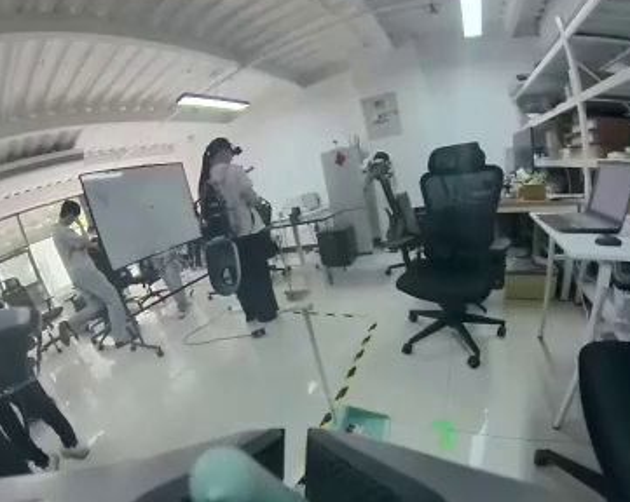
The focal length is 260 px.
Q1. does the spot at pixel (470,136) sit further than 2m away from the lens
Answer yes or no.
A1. yes

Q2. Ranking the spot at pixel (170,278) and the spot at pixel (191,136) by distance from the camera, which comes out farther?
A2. the spot at pixel (191,136)

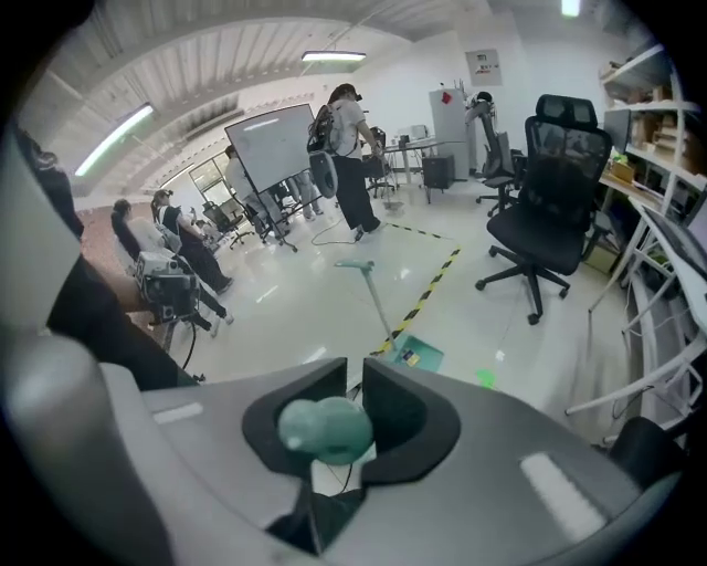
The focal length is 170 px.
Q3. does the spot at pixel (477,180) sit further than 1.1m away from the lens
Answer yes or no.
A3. yes

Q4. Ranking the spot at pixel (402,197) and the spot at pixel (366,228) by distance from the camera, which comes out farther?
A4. the spot at pixel (402,197)

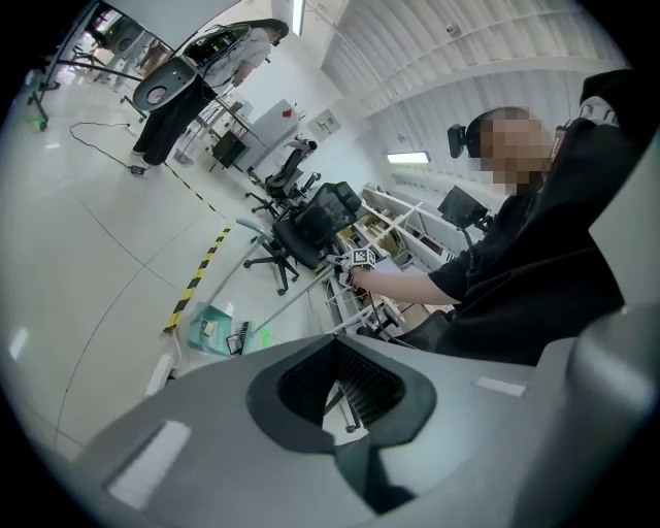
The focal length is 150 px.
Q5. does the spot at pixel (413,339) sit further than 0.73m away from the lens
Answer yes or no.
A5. yes

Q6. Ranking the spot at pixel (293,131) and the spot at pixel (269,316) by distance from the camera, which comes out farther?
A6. the spot at pixel (293,131)

